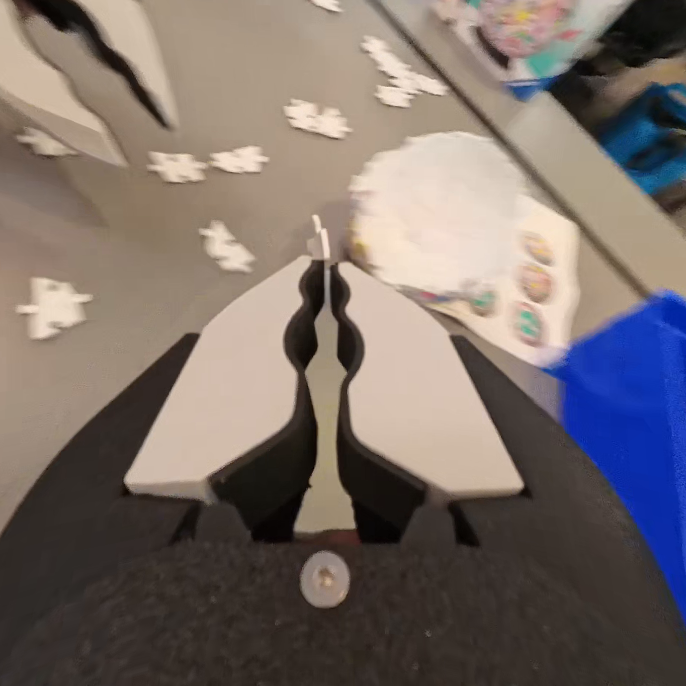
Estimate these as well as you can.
Query: What's the distance between pixel (109,234) and pixel (211,226) in cm? Number only.
Result: 7.0
Query: What's the distance between pixel (677,430) and pixel (296,177) in cm? Number only.
Result: 32.9
Query: What's the distance between pixel (422,495) and pixel (457,42) in cm? Number only.
Result: 65.2
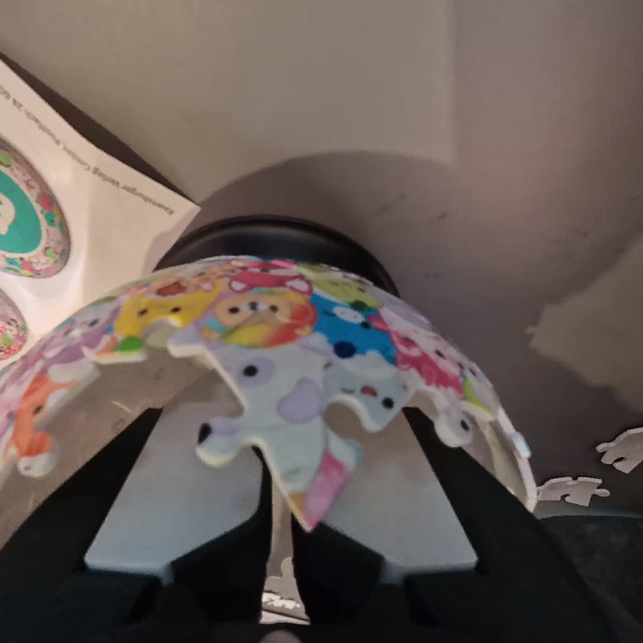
Query: What's the distance between the half-built puzzle ball located at (275,324) and pixel (385,50) in cm? Number only.
Result: 7.0
Query: What's the distance between the grey table located at (592,384) and pixel (113,143) in cm? Number only.
Result: 18.5
Query: What's the distance between pixel (438,104) and pixel (412,388) in cm? Number only.
Result: 7.3
